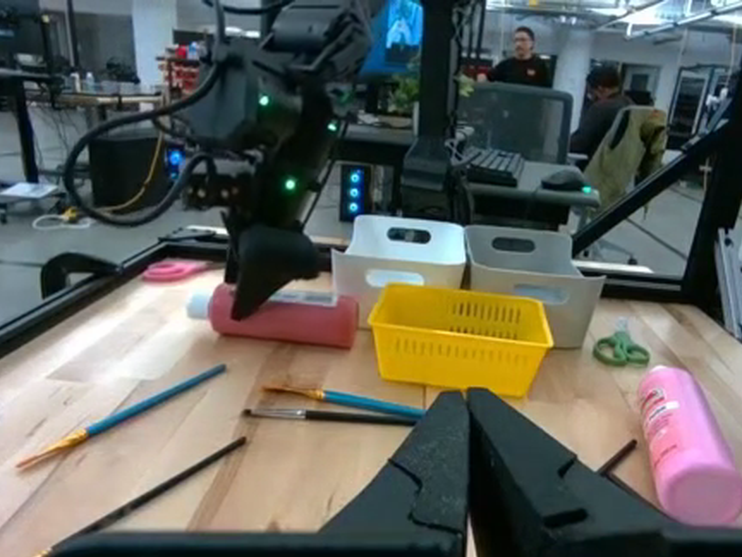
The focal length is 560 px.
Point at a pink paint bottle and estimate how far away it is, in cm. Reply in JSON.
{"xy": [701, 487], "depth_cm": 32.5}
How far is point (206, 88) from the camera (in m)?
0.398
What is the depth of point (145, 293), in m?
0.621
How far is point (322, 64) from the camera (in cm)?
42.7
